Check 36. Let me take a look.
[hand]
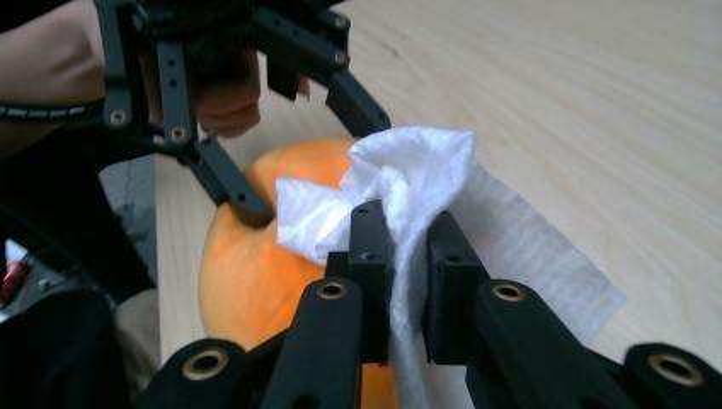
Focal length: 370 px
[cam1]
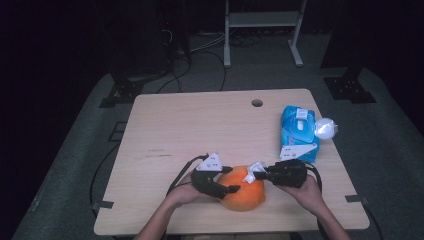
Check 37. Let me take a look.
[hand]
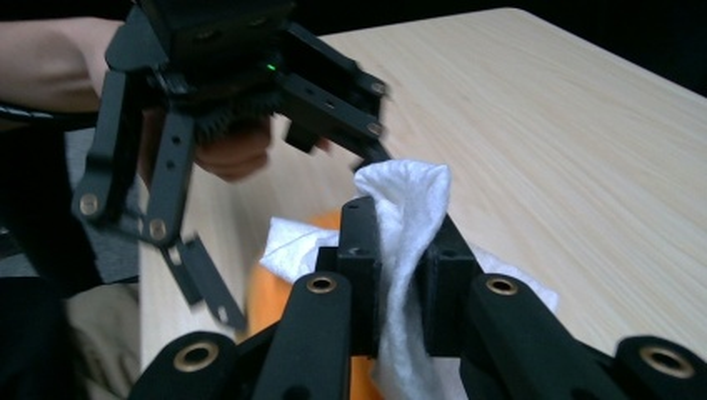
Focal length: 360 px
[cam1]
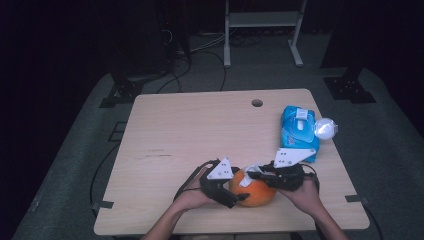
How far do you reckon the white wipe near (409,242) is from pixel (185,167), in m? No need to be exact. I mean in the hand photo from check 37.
0.10 meters.
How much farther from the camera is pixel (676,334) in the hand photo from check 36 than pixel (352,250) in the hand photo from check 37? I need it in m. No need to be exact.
0.09 meters.
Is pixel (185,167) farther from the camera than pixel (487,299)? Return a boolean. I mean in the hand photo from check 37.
True
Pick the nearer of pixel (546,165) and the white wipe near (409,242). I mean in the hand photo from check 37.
The white wipe near (409,242).
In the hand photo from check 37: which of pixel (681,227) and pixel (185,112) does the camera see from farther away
Pixel (681,227).
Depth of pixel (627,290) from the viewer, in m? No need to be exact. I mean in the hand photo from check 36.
0.18 meters.
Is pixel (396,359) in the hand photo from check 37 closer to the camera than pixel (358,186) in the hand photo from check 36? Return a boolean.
True
